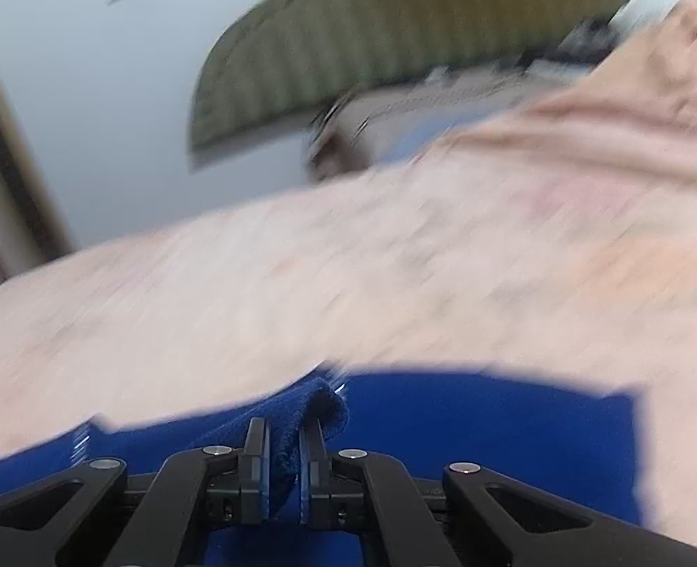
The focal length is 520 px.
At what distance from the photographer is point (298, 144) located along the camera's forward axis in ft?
4.71

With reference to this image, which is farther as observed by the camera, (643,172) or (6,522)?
(643,172)

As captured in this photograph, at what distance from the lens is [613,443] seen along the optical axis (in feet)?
0.68

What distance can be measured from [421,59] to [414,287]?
1162 mm

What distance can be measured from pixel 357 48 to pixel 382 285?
1.11 metres

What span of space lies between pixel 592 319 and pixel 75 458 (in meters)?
0.35

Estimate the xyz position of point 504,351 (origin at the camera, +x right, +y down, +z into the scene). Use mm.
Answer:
(94, 40, 298)

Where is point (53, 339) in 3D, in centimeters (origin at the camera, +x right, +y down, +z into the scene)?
(-31.1, 5.8, 48.5)

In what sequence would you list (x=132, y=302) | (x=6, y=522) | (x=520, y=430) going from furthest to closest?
(x=132, y=302) > (x=520, y=430) > (x=6, y=522)

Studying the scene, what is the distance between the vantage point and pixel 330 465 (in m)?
0.10

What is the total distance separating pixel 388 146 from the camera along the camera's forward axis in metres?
0.91

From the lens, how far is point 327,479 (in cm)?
9.6

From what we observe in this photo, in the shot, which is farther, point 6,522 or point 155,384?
point 155,384

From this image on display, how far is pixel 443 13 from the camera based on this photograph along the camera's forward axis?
51.19 inches

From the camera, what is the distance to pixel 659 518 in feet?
0.58

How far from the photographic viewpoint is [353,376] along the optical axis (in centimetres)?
30.8

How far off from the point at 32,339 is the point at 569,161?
606mm

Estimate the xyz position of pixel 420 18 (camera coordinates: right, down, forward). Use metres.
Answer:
(0.216, -0.731, 1.298)

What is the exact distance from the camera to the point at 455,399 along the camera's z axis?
26.8cm

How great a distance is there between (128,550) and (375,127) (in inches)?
39.71

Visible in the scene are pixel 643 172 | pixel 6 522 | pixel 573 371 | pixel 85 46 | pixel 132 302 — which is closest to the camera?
pixel 6 522

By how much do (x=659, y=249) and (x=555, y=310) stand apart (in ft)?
0.35
